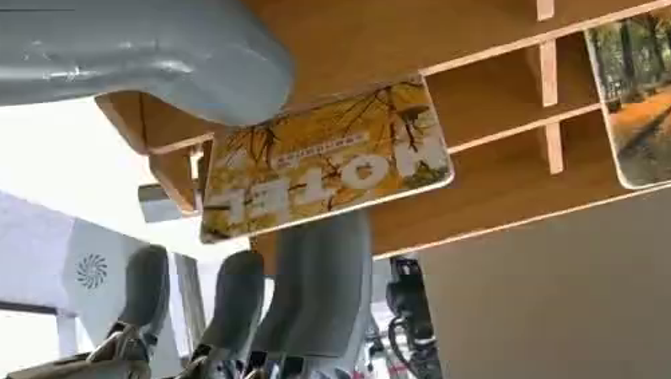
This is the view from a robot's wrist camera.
[request] distance camera the point at <323, 172>
[reply] 13.0 cm
[request] Locate a yellow card printed HOTEL and estimate the distance from the camera (cm).
[reply] <324, 160>, 13.1 cm
